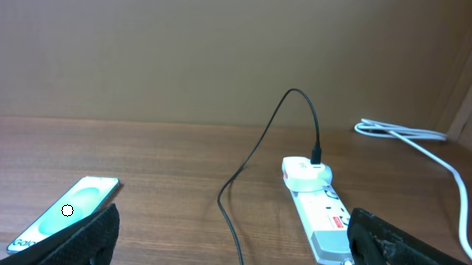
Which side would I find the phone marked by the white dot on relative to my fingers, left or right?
My answer: left.
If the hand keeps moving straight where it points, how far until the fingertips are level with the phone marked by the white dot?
Looks like 188 millimetres.
